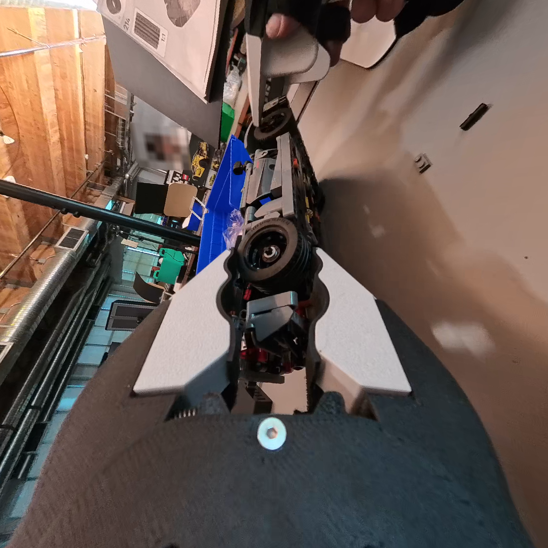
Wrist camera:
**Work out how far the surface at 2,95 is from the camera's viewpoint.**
About 3.213 metres from the camera.

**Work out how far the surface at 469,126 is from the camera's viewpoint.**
About 0.162 metres from the camera.

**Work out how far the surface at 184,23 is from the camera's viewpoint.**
About 0.275 metres from the camera.

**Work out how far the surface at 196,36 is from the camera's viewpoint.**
About 0.273 metres from the camera.

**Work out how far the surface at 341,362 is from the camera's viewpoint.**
About 0.068 metres from the camera.

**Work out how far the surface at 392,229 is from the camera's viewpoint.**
About 0.201 metres from the camera.

